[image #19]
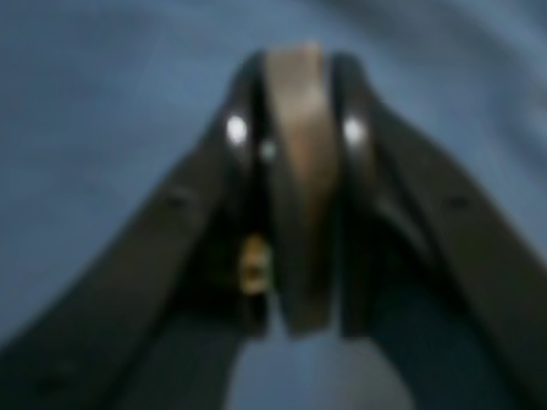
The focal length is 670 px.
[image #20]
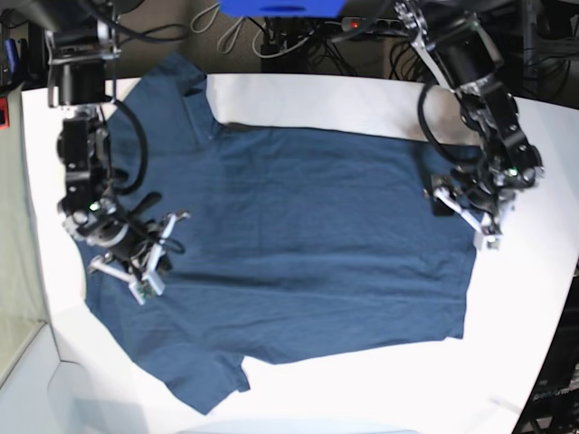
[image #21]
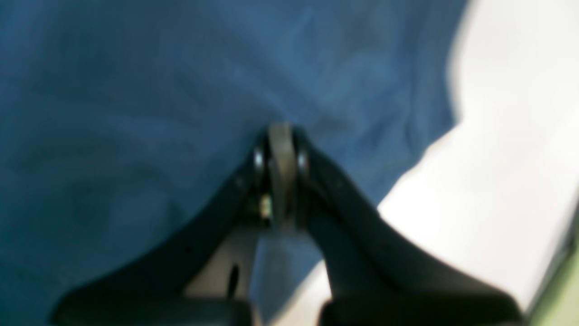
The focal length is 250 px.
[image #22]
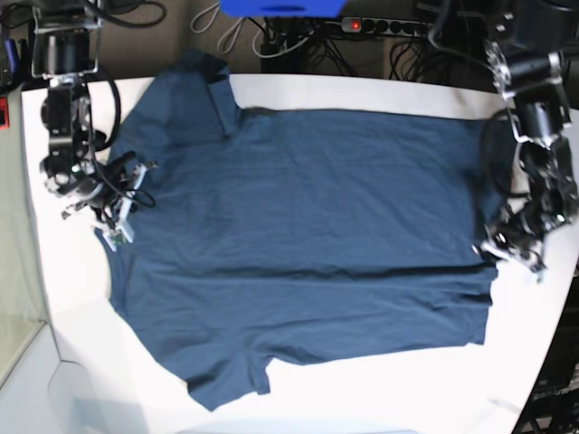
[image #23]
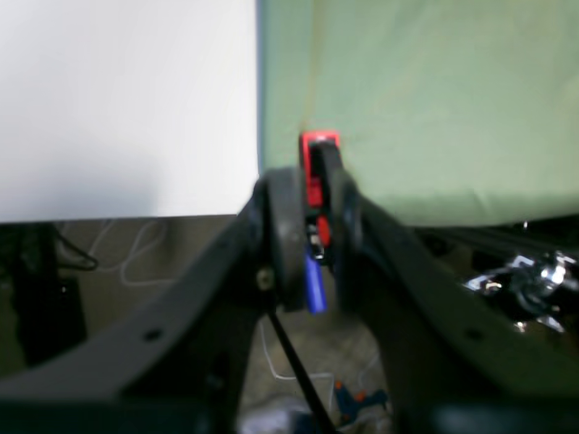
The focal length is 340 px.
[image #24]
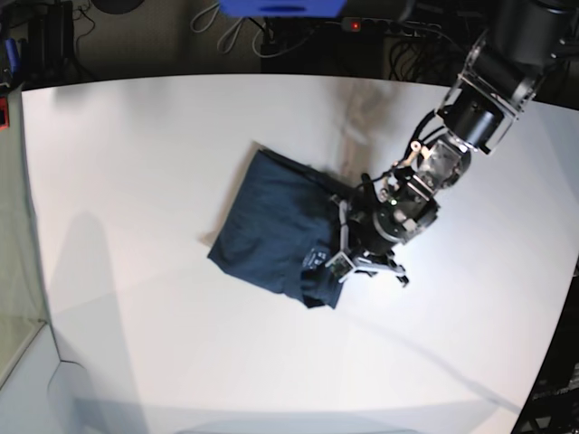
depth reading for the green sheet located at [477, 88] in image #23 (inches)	11.1
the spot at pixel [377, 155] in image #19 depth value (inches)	3.6
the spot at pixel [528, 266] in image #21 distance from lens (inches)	6.4
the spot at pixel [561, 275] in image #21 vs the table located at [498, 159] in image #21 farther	spot at pixel [561, 275] in image #21
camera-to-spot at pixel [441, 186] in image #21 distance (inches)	5.4
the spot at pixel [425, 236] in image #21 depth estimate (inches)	5.6
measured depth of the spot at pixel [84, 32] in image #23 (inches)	8.3
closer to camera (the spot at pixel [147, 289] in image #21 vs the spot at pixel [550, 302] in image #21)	spot at pixel [147, 289] in image #21
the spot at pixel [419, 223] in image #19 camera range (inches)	3.1
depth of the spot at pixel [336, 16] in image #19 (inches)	7.3
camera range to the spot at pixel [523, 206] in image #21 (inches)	6.0
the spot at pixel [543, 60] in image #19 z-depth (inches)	7.5
